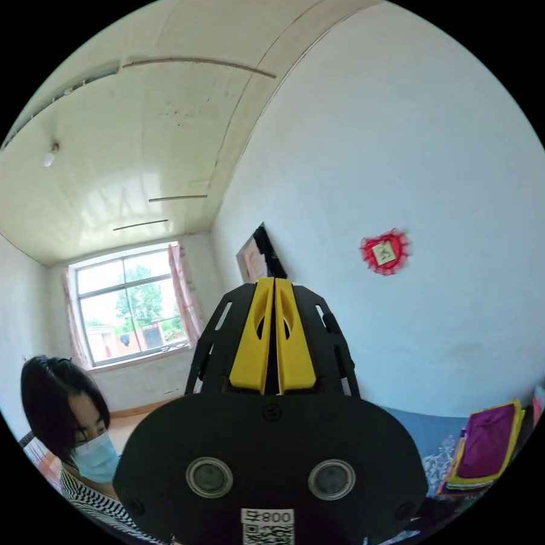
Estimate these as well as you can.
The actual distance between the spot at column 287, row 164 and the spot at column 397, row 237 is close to 1115 mm.
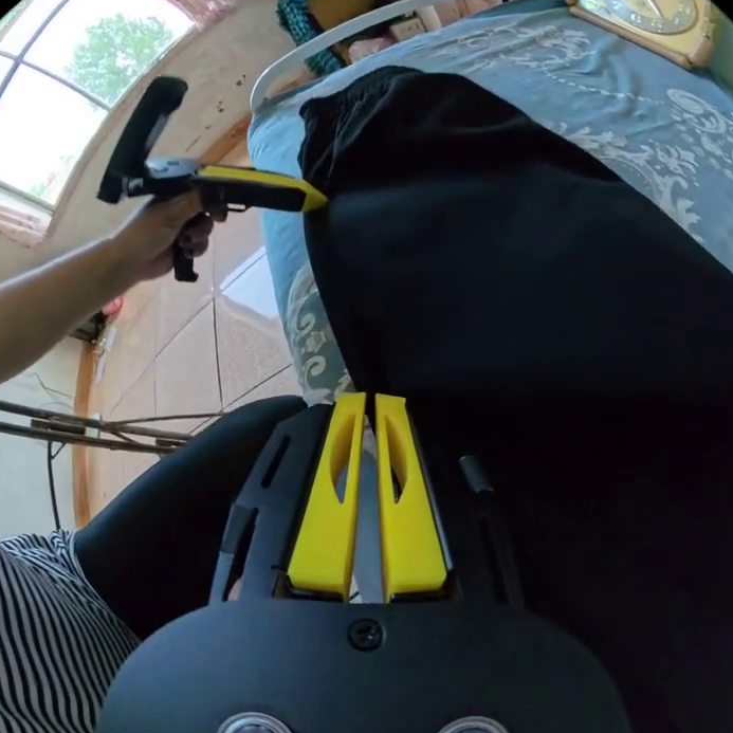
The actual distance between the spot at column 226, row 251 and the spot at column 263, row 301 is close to 672 mm.
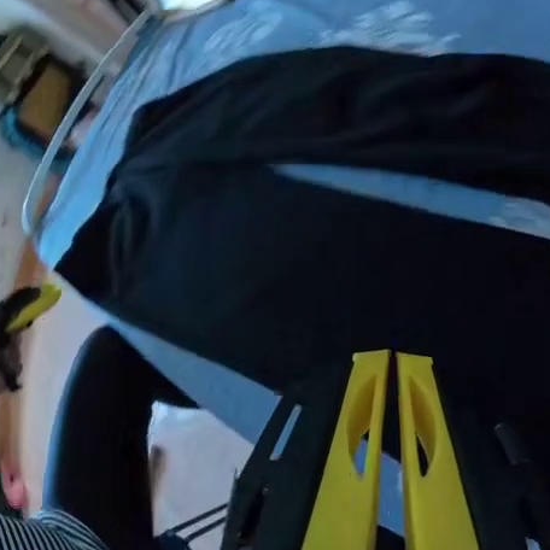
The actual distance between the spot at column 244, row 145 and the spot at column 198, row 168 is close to 101 mm.
